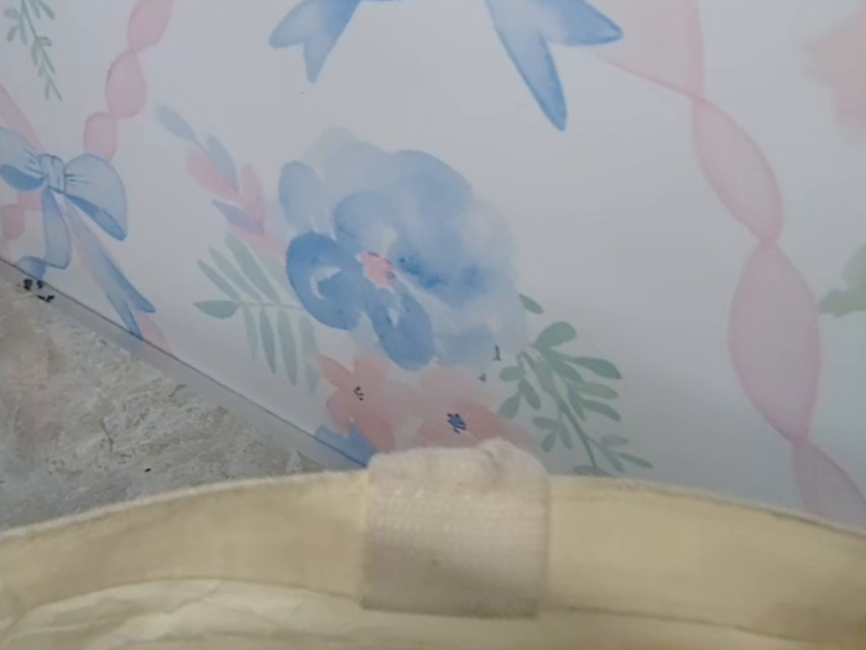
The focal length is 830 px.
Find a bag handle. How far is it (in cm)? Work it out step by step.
Pixel: (452, 504)
Edges: (363, 525), (547, 528)
Span in the image = √((547 − 363)² + (528 − 525)²) = 184 px
Actual span ≈ 3.9 cm
Depth = focal length × actual span ÷ span in the image = 830 × 3.9 ÷ 184 = 17.6 cm
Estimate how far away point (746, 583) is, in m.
0.172
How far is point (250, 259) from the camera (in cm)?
53.0
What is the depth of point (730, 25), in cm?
31.4
